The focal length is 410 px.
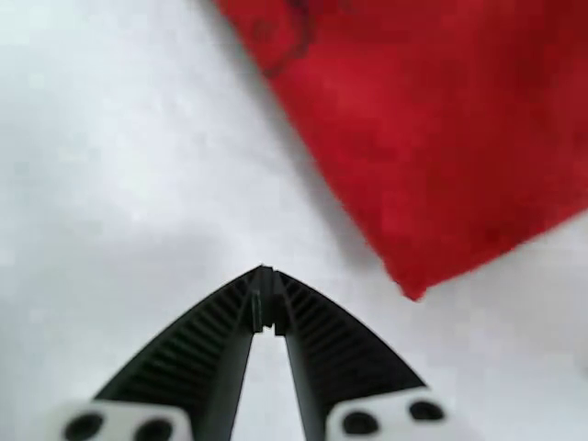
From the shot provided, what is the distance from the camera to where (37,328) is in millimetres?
186

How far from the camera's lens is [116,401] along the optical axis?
0.079m

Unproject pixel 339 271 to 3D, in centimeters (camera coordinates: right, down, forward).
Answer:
(1.9, 2.1, 17.0)

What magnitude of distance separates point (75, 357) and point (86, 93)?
11.5 centimetres

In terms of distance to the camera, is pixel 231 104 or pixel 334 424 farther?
pixel 231 104

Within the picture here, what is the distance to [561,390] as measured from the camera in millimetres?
168

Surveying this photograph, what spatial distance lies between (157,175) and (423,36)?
0.380 feet

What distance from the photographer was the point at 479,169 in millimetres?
157

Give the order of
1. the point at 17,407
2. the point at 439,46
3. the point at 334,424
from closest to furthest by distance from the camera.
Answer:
the point at 334,424
the point at 439,46
the point at 17,407

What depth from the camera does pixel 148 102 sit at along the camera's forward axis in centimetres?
16.8

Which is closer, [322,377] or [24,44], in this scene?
[322,377]

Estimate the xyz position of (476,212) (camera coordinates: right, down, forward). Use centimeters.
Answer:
(7.0, -0.3, 15.9)

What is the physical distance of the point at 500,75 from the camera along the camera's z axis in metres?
0.153

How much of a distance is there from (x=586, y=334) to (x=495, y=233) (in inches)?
2.23

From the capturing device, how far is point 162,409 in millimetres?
75

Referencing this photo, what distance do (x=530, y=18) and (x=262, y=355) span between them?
0.539ft

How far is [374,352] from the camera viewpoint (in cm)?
9.4

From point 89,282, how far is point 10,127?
0.240ft

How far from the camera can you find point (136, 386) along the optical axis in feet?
0.273

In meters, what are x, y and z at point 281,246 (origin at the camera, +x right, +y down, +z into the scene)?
(-0.005, 0.011, 0.171)

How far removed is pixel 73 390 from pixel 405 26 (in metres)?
0.207

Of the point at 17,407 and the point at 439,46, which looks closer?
the point at 439,46

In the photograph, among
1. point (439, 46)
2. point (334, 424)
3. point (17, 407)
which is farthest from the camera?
point (17, 407)
